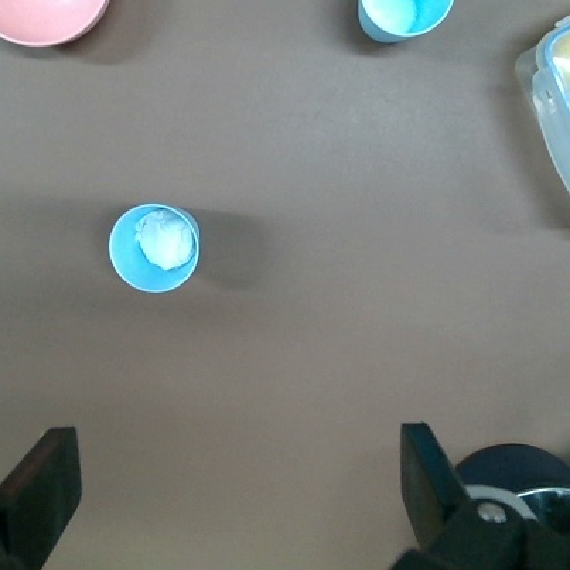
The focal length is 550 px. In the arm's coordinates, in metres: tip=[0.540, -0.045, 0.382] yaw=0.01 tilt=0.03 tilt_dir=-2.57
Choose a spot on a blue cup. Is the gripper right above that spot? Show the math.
Blue cup: at (140, 273)
Going straight down, the gripper lands at: (273, 242)
Error right in the image ≈ -0.122 m
Error up in the image ≈ -0.023 m
Image right, in the arm's axes = (cos(yaw), sin(yaw)) = (cos(0.01), sin(0.01)) = (1.000, 0.010)
Image up, in the arm's axes = (-sin(yaw), cos(yaw)) = (-0.010, 1.000)
Move = error right × image right + error up × image up = -0.122 × (1.000, 0.010) + (-0.023) × (-0.010, 1.000) = (-0.122, -0.024) m
Target = tip + move = (0.540, -0.045) + (-0.122, -0.024) = (0.418, -0.069) m
Length of the move = √((-0.122)² + (-0.024)²) = 0.124 m
Lined up (within 0.02 m)? 0.124 ≥ 0.02, so no
